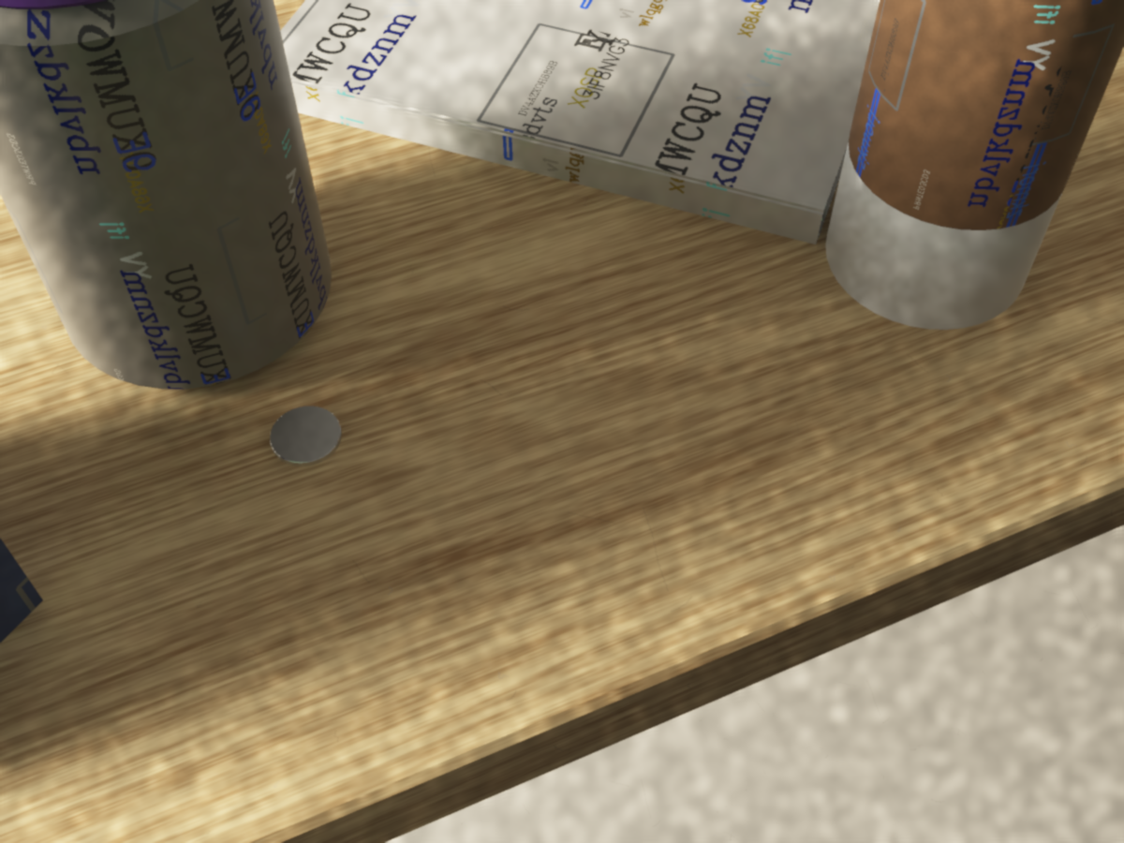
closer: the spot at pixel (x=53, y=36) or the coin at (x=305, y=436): spot at pixel (x=53, y=36)
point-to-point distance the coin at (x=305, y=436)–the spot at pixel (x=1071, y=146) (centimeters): 21.3
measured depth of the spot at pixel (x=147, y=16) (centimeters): 26.1
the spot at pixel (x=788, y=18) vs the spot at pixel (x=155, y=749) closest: spot at pixel (x=155, y=749)
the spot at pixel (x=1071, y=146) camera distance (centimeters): 32.1
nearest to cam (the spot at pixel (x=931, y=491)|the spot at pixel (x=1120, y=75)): spot at pixel (x=931, y=491)
